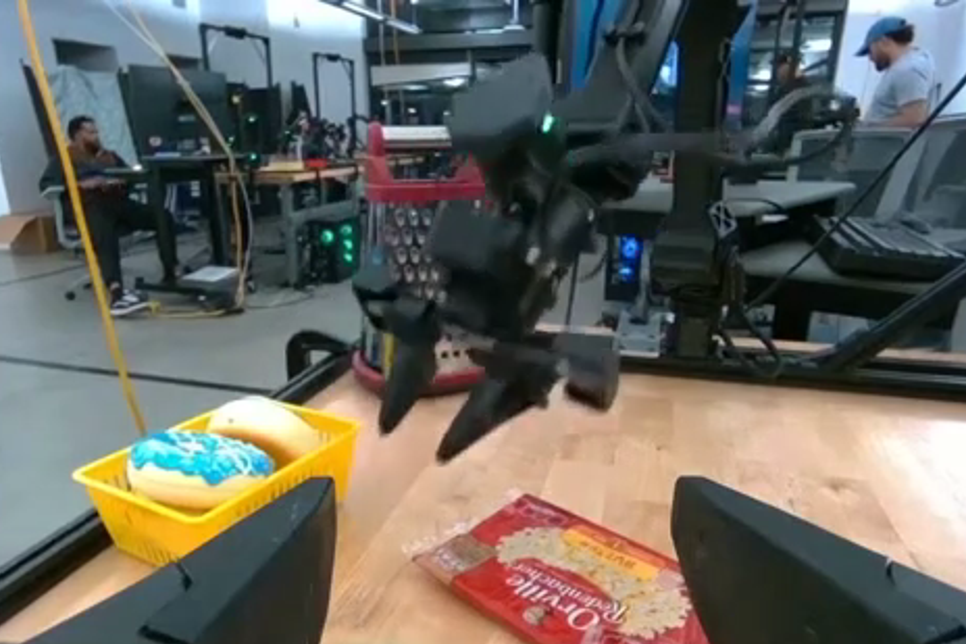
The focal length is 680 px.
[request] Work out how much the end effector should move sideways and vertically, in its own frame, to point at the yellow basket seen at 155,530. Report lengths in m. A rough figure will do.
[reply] left 0.17 m, down 0.16 m
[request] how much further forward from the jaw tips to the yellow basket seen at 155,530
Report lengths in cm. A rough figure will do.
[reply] ~24 cm
